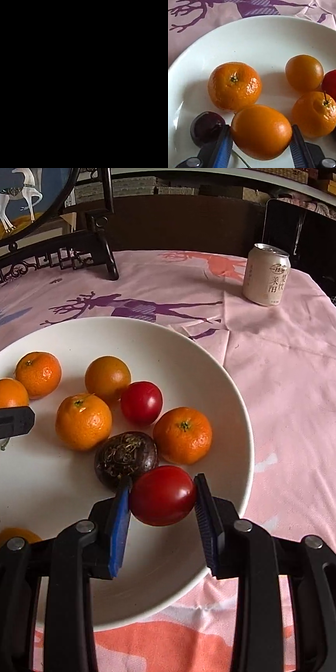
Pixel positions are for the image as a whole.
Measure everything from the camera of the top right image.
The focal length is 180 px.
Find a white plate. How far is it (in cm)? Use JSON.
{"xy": [260, 35], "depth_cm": 19.0}
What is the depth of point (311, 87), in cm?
16.1
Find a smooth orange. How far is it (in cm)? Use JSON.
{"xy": [262, 131], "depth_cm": 10.2}
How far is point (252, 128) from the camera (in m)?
0.103
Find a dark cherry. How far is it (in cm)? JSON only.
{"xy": [208, 129], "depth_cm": 12.7}
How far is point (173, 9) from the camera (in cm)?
22.7
